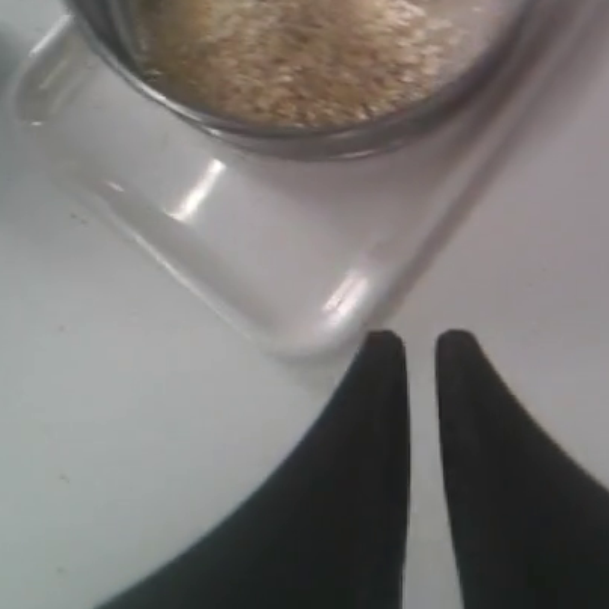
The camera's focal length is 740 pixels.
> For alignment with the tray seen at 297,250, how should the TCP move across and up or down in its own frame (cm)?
left 4.2, then down 4.8
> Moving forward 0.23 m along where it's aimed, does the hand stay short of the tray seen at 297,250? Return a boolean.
False
